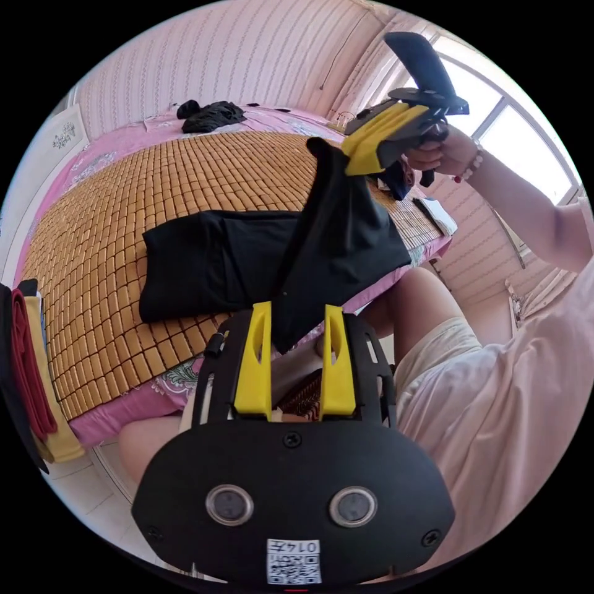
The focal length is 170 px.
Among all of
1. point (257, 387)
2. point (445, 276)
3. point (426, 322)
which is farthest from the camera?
point (445, 276)

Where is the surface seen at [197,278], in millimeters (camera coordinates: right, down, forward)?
(-148, -35, 225)

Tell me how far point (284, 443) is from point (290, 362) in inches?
28.78

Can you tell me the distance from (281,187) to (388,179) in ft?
1.536

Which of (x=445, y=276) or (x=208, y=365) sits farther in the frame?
(x=445, y=276)

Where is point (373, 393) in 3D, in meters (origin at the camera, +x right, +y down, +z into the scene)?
(0.032, 0.039, 0.065)

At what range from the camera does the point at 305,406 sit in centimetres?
43.6

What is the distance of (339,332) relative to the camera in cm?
9.6

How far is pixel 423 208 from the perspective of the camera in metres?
0.675

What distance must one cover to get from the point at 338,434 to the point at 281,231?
328 mm

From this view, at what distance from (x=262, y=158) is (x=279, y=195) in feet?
0.762

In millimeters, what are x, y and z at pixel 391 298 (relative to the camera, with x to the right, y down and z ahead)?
(268, -13, 464)

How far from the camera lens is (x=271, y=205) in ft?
1.166

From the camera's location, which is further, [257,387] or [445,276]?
[445,276]

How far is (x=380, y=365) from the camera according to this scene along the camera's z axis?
7.8 centimetres

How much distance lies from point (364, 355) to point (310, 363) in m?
0.726

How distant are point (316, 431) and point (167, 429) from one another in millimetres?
269

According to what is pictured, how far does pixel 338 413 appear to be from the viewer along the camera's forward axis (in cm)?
6.0

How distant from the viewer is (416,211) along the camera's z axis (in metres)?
0.651

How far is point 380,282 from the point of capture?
0.397 meters

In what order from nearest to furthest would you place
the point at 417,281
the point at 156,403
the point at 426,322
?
the point at 156,403 → the point at 426,322 → the point at 417,281

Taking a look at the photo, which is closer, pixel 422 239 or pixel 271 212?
pixel 271 212

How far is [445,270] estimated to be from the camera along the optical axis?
1.381m
